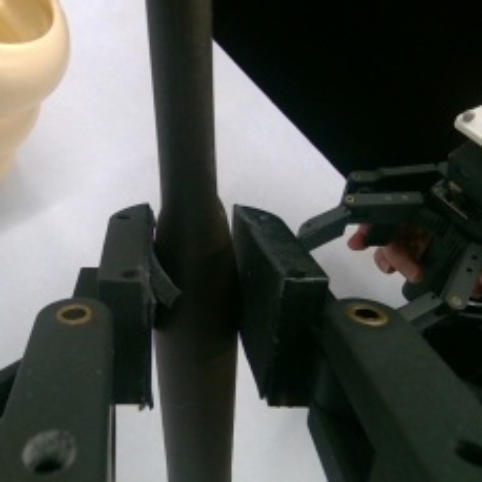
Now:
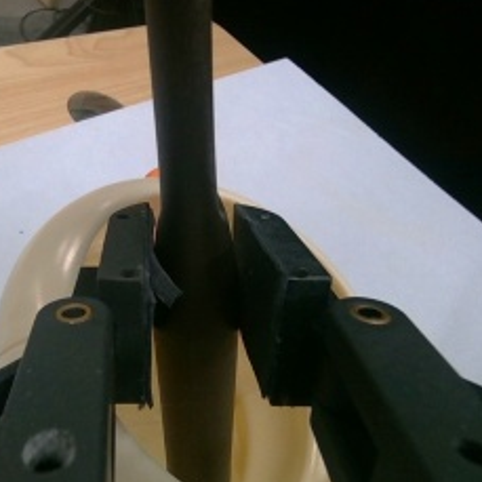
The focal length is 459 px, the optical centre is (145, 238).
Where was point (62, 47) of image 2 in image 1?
out of view
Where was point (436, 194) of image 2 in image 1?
[236, 73]
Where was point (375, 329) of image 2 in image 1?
on the gripper
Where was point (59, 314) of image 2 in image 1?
on the gripper
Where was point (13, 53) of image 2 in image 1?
out of view
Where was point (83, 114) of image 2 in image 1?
out of view
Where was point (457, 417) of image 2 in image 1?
on the gripper
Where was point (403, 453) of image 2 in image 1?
on the gripper
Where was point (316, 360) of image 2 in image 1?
on the gripper
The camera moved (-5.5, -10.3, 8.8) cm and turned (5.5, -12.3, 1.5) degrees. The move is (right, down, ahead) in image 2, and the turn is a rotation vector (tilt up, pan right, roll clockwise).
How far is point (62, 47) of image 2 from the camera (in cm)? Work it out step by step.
In image 1: out of view, so can't triangulate
Depth by eye ≈ 36.4 cm
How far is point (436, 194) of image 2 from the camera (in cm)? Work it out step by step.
In image 1: (236, 73)
Lens distortion: small
With the camera's turn undone = (236, 73) rotated by (-5.5, 12.3, -1.5) degrees = (336, 108)
Parallax in x = 336 - 436 = -100 px
Pixels from centre = 336 - 145 = 191 px
Depth = (focal length · move right - pixels from centre · move ahead) / parallax = (459 · (-5.5) - 191 · 8.8) / (-100) = (-2524.5 - 1680.8) / (-100) = -4205.3 / (-100) = 42.1 cm
